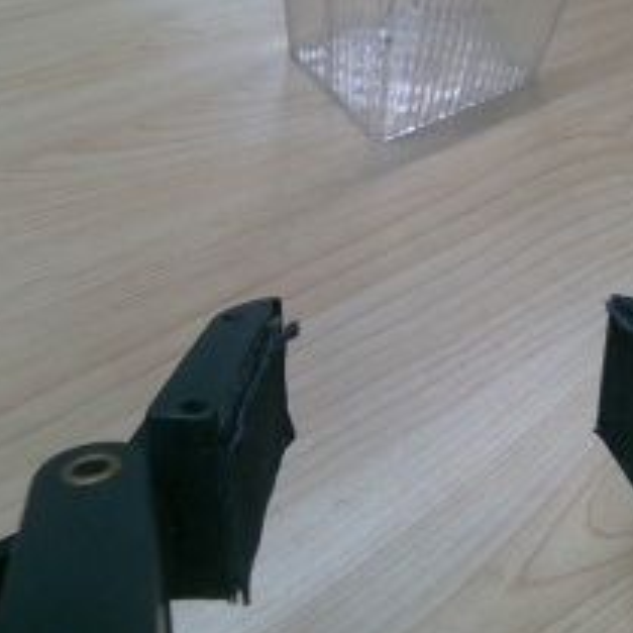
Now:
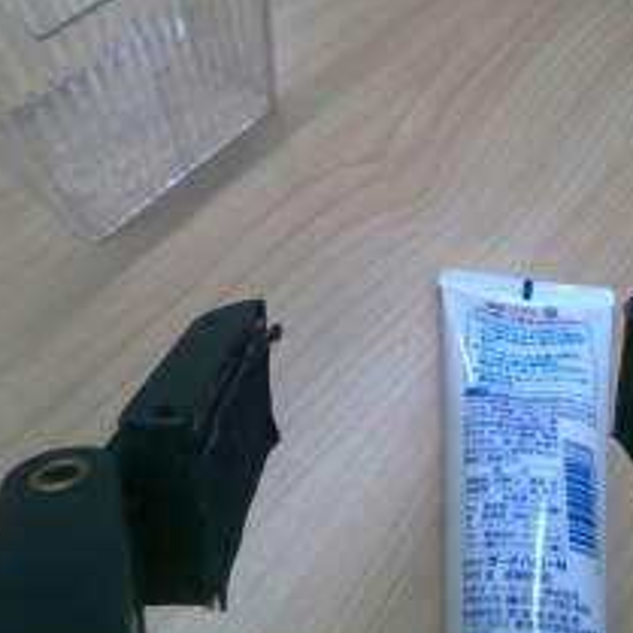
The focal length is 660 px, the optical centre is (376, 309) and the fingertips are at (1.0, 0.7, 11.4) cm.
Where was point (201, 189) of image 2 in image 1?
[470, 124]
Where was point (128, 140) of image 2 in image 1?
[412, 78]
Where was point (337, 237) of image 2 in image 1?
[582, 183]
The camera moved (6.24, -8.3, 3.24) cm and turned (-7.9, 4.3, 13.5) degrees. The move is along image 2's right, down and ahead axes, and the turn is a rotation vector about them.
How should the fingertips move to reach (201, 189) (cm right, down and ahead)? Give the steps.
Match in image 1: (470, 124)
Lens distortion: small
With the camera's turn undone = (470, 124) rotated by (7.9, -4.3, -13.5) degrees = (365, 11)
Parallax in y = 11 − 189 = -178 px
Pixels from centre = 11 − 309 = -298 px
Depth = (focal length × move down − pixels from centre × move ahead) / parallax = (660 × (-8.3) − (-298) × 3.24) / (-178) = (-5478 − (-965.52)) / (-178) = -4512.48 / (-178) = 25.4 cm
Right of the camera = (x − centre x) × depth / focal length = (201 − 376) × 25.4 / 660 = -6.7 cm
Down from the camera = (y − centre y) × depth / focal length = (189 − 309) × 25.4 / 660 = -4.6 cm
From the fingertips = (right, down, depth) − fingertips = (-6.7, -4.6, 25.4) − (1.0, 0.7, 11.4) = (-7.7, -5.3, 14.0) cm
Between the fingers? no
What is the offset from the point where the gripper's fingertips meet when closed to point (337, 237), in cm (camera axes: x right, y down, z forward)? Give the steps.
Match in image 1: (582, 183)
Lens distortion: small
With the camera's turn undone = (582, 183) rotated by (7.9, -4.3, -13.5) degrees = (490, 49)
Parallax in y = 49 − 237 = -188 px
Pixels from centre = 49 − 309 = -260 px
Depth = (focal length × move down − pixels from centre × move ahead) / parallax = (660 × (-8.3) − (-260) × 3.24) / (-188) = (-5478 − (-842.4)) / (-188) = -4635.6 / (-188) = 24.7 cm
Right of the camera = (x − centre x) × depth / focal length = (337 − 376) × 24.7 / 660 = -1.5 cm
Down from the camera = (y − centre y) × depth / focal length = (237 − 309) × 24.7 / 660 = -2.7 cm
From the fingertips = (right, down, depth) − fingertips = (-1.5, -2.7, 24.7) − (1.0, 0.7, 11.4) = (-2.5, -3.4, 13.3) cm
Between the fingers? no
